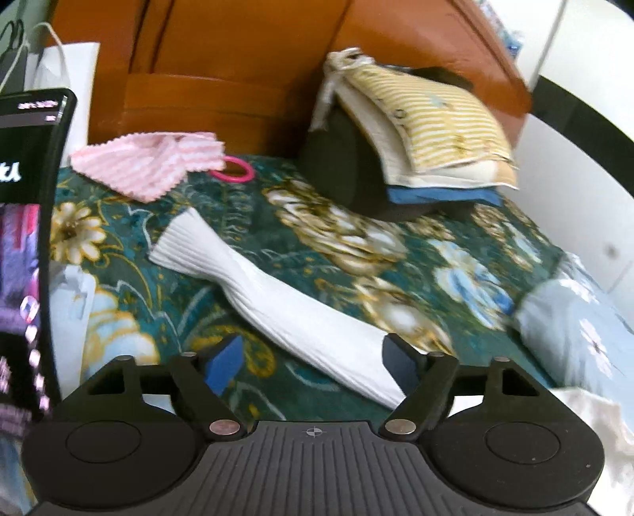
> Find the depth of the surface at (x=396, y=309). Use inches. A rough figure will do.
12 inches from the camera.
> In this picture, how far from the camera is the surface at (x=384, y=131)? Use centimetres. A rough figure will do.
Estimated at 35 centimetres.
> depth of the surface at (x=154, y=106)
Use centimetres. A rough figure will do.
Estimated at 31 centimetres.
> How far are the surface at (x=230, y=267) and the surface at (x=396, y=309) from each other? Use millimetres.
Just about 182 millimetres.
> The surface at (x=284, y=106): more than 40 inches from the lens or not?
no
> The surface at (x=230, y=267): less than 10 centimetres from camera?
no
